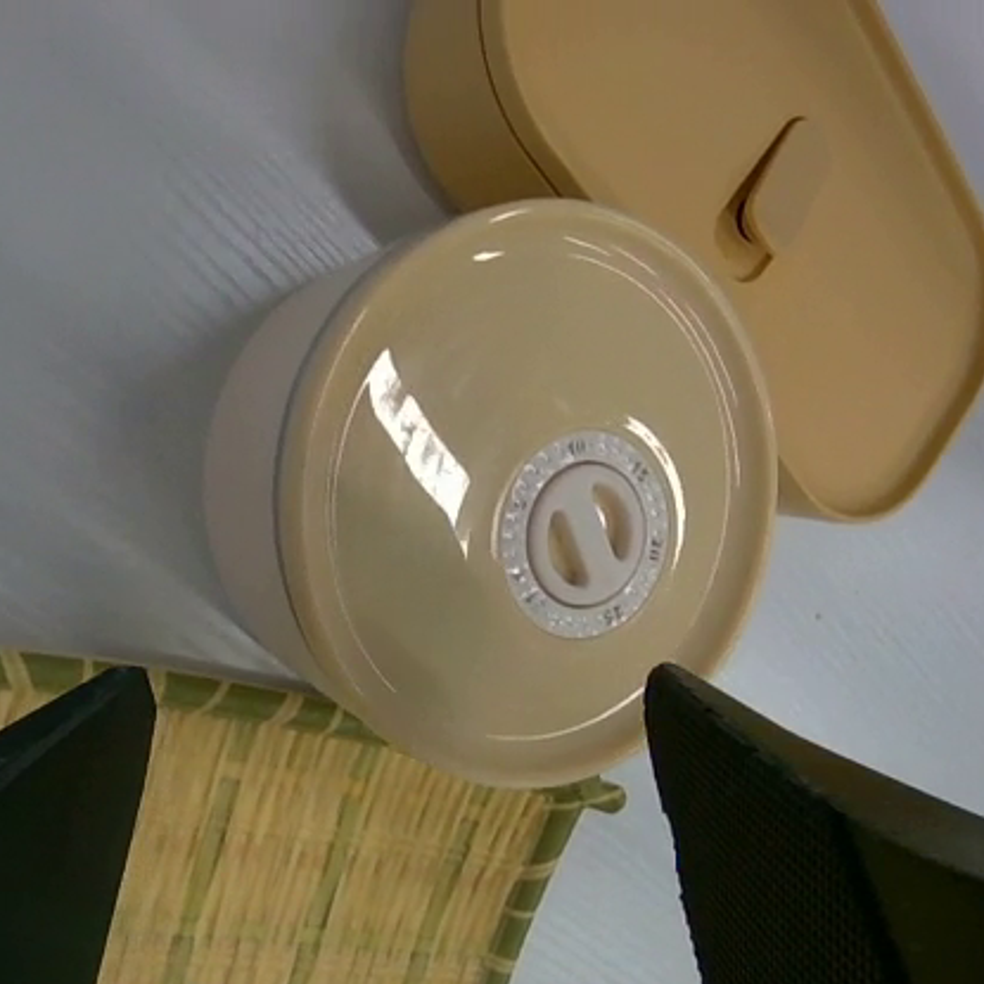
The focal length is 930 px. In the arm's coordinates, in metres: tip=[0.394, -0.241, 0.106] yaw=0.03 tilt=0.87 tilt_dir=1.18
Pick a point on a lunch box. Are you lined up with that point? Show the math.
Lunch box: pixel (752, 193)
Spot straight below the gripper: (343, 667)
Gap right in the image ≈ 0.117 m
Gap up in the image ≈ 0.103 m
Image right, in the arm's axes = (cos(yaw), sin(yaw)) = (cos(0.03), sin(0.03)) = (1.000, 0.030)
Image up, in the arm's axes = (-sin(yaw), cos(yaw)) = (-0.030, 1.000)
Move = gap right × image right + gap up × image up = 0.117 × (1.000, 0.030) + 0.103 × (-0.030, 1.000) = (0.114, 0.107) m
New position = tip + move = (0.394, -0.241) + (0.114, 0.107) = (0.508, -0.134) m
Length of the move = √(0.114² + 0.107²) = 0.156 m
Lined up (within 0.02 m)? 0.156 ≥ 0.02, so no
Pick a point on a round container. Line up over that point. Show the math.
Round container: pixel (515, 475)
Spot straight below the gripper: (343, 667)
Gap right in the image ≈ 0.037 m
Gap up in the image ≈ 0.035 m
Image right, in the arm's axes = (cos(yaw), sin(yaw)) = (cos(0.03), sin(0.03)) = (1.000, 0.030)
Image up, in the arm's axes = (-sin(yaw), cos(yaw)) = (-0.030, 1.000)
Move = gap right × image right + gap up × image up = 0.037 × (1.000, 0.030) + 0.035 × (-0.030, 1.000) = (0.036, 0.036) m
New position = tip + move = (0.394, -0.241) + (0.036, 0.036) = (0.430, -0.205) m
Length of the move = √(0.036² + 0.036²) = 0.051 m
Lined up already (within 0.02 m)? 0.051 ≥ 0.02, so no
